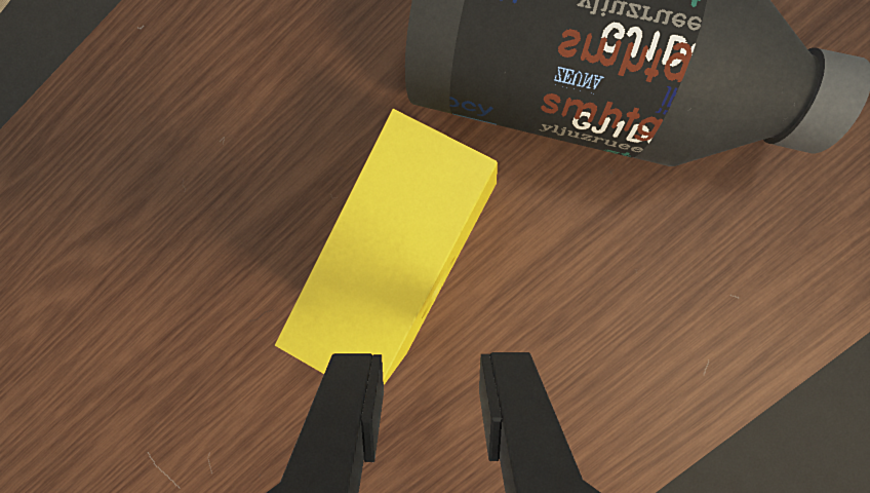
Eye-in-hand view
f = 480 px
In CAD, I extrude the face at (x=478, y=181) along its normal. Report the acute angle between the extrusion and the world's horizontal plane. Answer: 89 degrees
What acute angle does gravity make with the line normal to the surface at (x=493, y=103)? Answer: 65 degrees
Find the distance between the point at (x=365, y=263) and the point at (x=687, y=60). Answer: 106 millimeters
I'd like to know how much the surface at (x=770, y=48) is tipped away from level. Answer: 32 degrees
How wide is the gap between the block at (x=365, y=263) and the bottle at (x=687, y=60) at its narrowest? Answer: 9 millimeters
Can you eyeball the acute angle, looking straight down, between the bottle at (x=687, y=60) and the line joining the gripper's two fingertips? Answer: 15 degrees
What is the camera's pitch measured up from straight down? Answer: 7 degrees
